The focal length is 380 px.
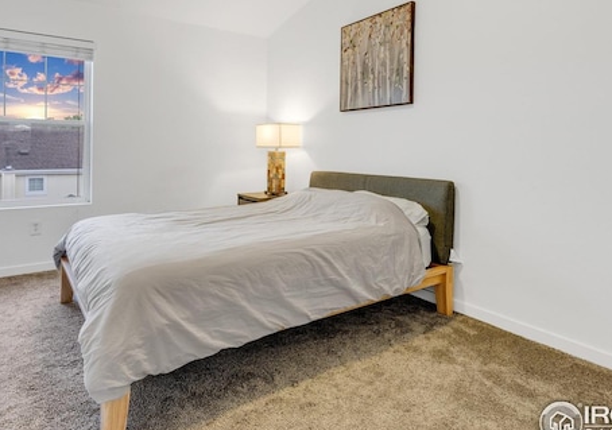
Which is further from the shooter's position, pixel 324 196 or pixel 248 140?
pixel 248 140

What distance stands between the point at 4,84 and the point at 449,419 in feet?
12.4

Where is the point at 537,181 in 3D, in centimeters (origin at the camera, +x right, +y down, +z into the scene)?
(130, -20, 229)

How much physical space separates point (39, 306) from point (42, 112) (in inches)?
66.0

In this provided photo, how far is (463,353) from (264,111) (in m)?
3.13

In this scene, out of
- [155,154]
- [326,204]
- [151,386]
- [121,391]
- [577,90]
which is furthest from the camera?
[155,154]

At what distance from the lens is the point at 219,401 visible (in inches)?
65.6

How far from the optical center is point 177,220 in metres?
2.38

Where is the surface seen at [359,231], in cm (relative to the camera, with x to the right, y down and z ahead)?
(30, 8, 227)

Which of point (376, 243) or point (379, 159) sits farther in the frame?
point (379, 159)

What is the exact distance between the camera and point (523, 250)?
7.88ft

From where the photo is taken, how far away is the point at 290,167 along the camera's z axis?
4.06 metres

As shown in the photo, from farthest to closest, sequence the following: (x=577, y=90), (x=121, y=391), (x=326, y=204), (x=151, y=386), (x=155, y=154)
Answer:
(x=155, y=154)
(x=326, y=204)
(x=577, y=90)
(x=151, y=386)
(x=121, y=391)

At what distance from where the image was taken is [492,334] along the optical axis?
2.45 metres

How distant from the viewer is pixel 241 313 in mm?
1707

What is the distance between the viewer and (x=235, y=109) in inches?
160

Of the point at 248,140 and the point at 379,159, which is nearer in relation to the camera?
the point at 379,159

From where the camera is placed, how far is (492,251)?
2.55 meters

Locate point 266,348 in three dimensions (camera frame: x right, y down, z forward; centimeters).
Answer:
(-23, 71, 214)

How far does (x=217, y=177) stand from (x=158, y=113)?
2.94 feet

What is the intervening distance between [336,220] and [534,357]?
1270 mm

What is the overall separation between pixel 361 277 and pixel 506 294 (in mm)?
973

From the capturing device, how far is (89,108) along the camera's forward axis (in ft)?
10.6
